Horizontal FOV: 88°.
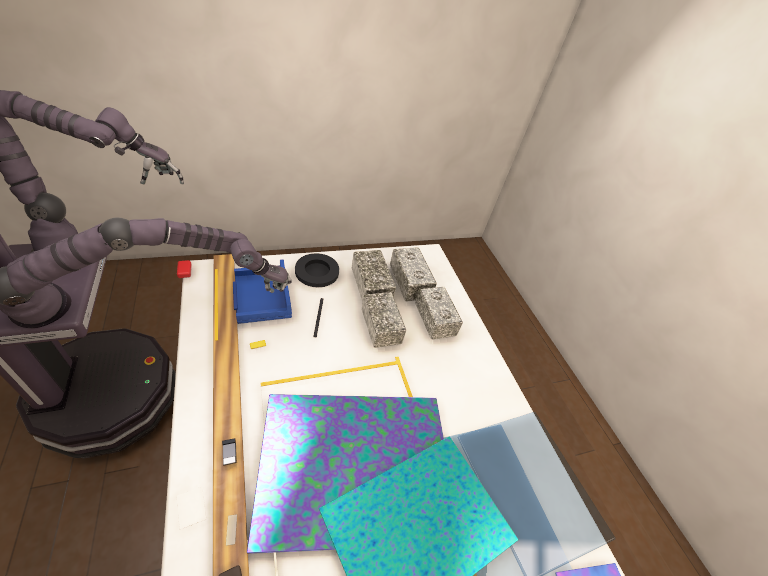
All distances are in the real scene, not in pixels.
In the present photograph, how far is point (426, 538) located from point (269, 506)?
47.1cm

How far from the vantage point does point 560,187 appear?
2.63 m

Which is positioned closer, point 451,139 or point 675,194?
point 675,194

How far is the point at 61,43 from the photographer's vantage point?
183.2 centimetres

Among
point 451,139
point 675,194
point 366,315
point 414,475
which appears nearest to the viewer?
point 414,475

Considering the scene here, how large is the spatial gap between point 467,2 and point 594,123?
99.5cm

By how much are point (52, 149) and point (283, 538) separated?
2.33 m

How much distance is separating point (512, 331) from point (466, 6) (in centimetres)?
203.5

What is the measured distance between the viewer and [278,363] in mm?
1527

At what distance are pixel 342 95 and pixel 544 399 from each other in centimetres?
223.3

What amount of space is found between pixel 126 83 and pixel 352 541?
7.606 feet

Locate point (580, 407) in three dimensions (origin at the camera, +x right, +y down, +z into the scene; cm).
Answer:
(123.4, 75.1, 248.7)

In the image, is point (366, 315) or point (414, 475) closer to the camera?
point (414, 475)

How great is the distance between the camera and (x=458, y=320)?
169.4 cm

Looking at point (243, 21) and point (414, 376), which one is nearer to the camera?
point (414, 376)

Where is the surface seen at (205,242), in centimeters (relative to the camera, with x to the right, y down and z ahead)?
(-59.4, -15.1, 131.8)

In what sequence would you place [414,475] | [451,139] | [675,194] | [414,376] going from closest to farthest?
1. [414,475]
2. [414,376]
3. [675,194]
4. [451,139]

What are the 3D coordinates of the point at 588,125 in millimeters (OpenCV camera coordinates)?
(1223, -972, 2368)

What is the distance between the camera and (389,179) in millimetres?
2872

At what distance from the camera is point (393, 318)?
164.5cm

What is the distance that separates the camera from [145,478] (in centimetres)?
184.0

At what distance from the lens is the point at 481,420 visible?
1494 millimetres

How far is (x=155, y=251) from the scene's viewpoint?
2769 mm
